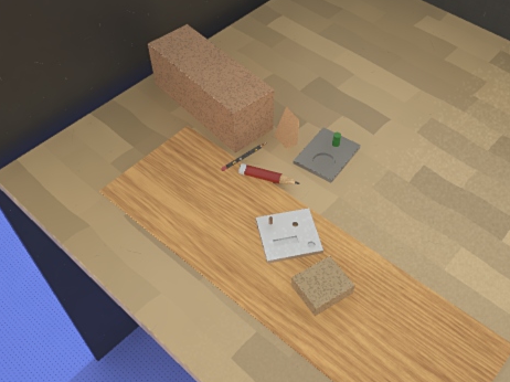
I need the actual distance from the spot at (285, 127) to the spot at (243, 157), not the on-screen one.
approx. 9.7 cm
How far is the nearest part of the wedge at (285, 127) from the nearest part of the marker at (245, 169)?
approx. 7.3 cm
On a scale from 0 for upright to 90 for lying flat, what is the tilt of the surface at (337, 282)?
approx. 90 deg
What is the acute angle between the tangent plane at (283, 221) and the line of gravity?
approx. 90 deg
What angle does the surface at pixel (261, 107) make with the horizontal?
approx. 90 deg
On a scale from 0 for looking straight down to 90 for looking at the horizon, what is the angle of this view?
approx. 39 deg
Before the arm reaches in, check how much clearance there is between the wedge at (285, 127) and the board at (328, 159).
approx. 2.0 cm
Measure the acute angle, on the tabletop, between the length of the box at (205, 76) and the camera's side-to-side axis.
approx. 49 deg
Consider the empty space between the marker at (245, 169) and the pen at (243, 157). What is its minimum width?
approx. 1.5 cm
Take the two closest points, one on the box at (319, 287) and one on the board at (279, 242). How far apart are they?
approx. 2.2 cm
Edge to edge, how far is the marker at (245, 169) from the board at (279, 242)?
approx. 5.4 cm
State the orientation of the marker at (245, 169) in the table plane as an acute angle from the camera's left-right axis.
approx. 19 deg
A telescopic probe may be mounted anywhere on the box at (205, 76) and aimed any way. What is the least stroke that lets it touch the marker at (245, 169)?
approx. 4.2 cm
